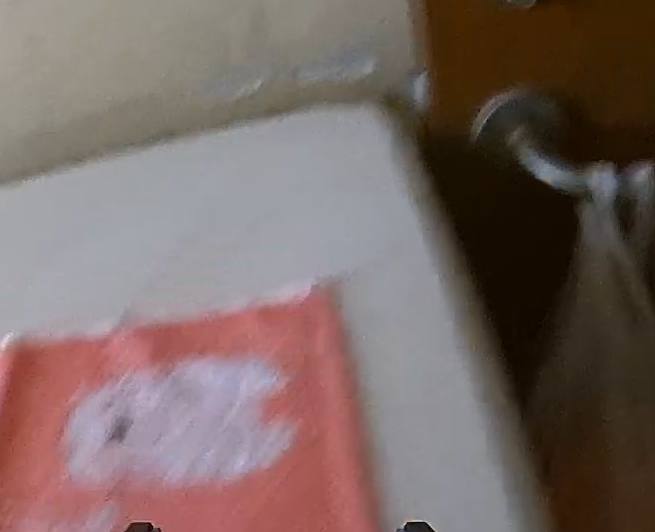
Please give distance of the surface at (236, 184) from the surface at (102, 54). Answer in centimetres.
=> Around 13.9cm
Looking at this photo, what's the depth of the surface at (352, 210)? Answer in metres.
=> Around 0.396m
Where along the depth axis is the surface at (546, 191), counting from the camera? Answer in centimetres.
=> Around 41.7cm
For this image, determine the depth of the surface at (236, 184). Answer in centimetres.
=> Around 43.5cm
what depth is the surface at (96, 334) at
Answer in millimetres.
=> Around 354mm
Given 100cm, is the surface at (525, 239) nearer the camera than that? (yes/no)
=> Yes
